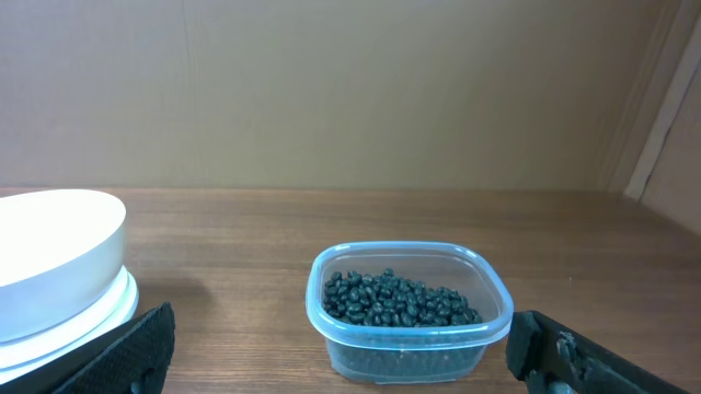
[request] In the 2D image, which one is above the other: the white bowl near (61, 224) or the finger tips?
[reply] In the 2D image, the white bowl near (61, 224) is above the finger tips.
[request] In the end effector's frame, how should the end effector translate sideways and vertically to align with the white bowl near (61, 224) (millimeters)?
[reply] Move 296 mm left and 106 mm down.
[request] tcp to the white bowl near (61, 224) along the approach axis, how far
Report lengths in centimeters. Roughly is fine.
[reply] 24 cm in the pointing direction.
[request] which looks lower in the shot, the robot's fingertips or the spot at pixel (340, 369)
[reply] In the shot, the spot at pixel (340, 369) appears lower than the robot's fingertips.
